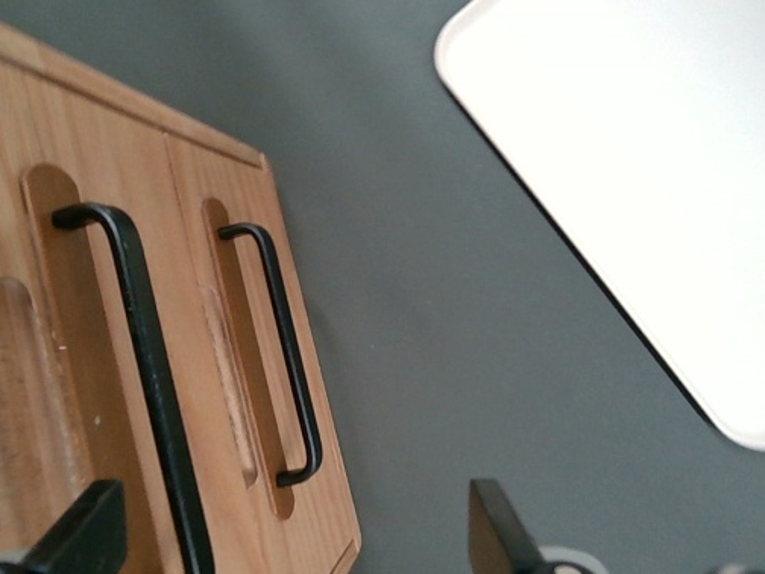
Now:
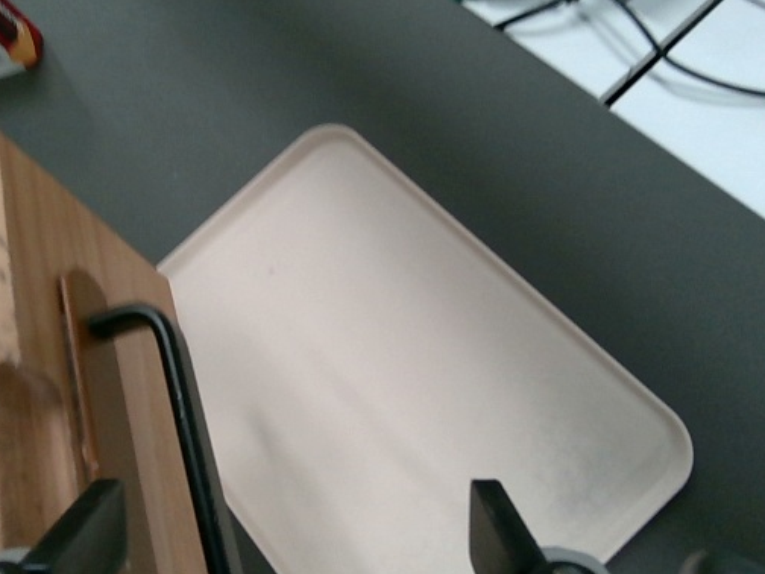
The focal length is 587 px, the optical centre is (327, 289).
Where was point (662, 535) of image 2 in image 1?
out of view
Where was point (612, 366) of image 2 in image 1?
out of view
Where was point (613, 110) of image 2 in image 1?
out of view
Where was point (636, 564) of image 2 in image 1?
out of view
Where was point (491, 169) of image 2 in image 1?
out of view
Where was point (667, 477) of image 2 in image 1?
out of view
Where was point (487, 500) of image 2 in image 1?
on the gripper
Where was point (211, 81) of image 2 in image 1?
out of view
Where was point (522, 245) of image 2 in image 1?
out of view
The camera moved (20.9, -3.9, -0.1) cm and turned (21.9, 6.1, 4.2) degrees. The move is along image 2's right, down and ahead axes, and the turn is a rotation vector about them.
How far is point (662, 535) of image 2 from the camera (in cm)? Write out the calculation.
In image 1: out of view, so can't triangulate
Estimated depth ≈ 37.1 cm
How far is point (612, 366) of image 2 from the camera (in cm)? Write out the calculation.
In image 1: out of view, so can't triangulate
Estimated depth ≈ 40.7 cm
